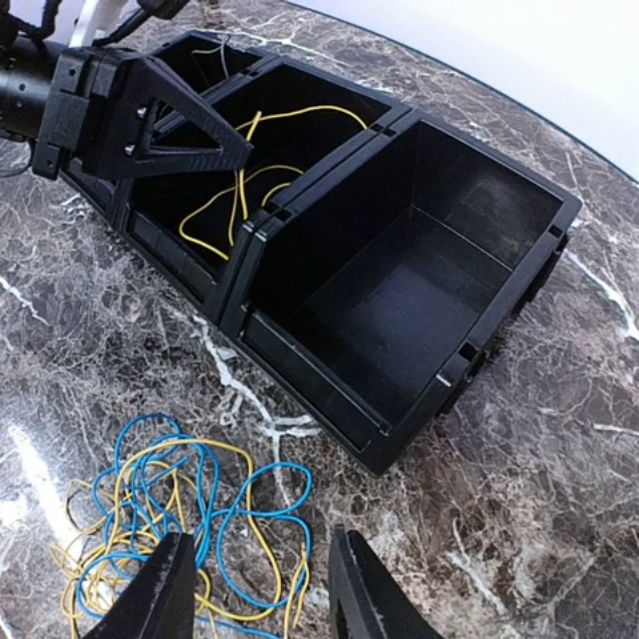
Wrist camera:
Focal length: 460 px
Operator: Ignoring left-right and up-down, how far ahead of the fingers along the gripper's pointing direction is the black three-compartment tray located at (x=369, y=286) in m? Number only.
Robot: 0.205
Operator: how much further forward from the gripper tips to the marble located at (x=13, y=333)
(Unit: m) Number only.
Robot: 0.223
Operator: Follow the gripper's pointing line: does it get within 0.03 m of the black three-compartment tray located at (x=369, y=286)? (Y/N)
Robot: N
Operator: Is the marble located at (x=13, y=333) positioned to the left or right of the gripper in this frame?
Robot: left
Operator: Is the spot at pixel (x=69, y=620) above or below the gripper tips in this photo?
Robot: below
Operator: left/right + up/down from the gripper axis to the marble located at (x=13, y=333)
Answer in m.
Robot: left 0.194 and down 0.060
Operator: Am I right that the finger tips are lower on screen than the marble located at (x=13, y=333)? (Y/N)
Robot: Y
